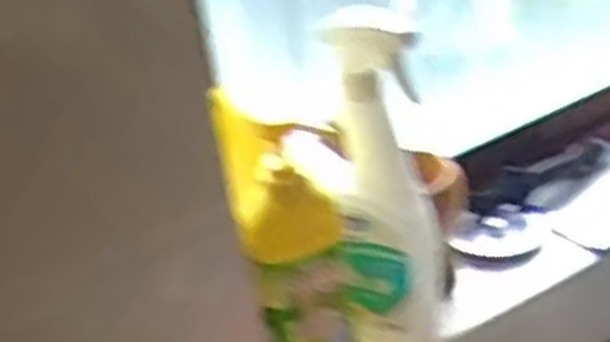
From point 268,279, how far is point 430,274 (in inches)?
6.58

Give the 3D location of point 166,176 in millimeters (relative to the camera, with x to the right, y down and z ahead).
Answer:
(-118, 5, 876)

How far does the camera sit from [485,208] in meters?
0.943

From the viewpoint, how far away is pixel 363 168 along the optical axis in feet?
2.440

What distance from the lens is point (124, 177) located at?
0.891 m

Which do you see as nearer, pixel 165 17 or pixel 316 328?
pixel 316 328

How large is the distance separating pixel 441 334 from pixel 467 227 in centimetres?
14.0

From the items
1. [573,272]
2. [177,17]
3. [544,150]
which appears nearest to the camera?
[177,17]

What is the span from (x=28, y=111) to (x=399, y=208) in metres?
0.348

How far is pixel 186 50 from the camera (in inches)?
31.50

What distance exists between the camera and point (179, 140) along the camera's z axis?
859 millimetres

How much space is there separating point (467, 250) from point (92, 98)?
0.357 metres

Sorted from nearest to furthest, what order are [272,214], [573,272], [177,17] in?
[272,214] → [177,17] → [573,272]

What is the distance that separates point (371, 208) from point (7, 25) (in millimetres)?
362

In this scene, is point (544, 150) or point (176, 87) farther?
point (544, 150)

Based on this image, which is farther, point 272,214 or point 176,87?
point 176,87

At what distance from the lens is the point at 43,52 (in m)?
0.872

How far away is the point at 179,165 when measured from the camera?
868mm

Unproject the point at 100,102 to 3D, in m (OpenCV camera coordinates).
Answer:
(-0.172, -0.058, 0.867)

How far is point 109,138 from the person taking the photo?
2.874ft

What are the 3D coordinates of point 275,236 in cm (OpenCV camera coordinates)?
(-2.0, 4.4, 68.0)

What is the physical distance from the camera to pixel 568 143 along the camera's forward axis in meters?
0.986

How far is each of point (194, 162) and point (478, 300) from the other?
0.892 feet
